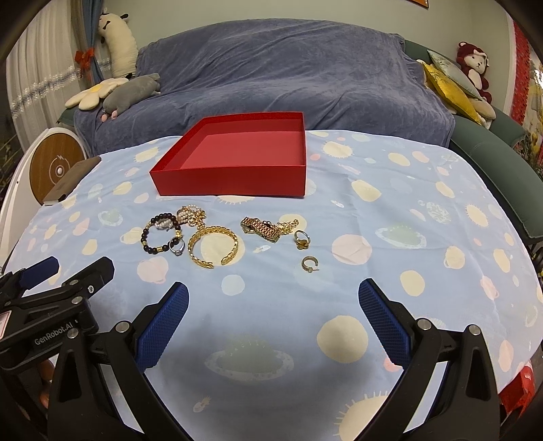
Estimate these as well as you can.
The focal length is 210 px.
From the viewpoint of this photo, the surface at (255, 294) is 7.7 inches away.
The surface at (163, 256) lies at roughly 9.0 inches from the camera.
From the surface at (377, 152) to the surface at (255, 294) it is 14.7 inches.
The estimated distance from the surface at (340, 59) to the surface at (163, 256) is 54.7 inches.
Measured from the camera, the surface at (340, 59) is 37.9 inches away.
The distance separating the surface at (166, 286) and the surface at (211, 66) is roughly 52.6 inches.
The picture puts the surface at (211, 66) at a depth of 39.6 inches.
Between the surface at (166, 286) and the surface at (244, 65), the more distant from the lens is the surface at (244, 65).
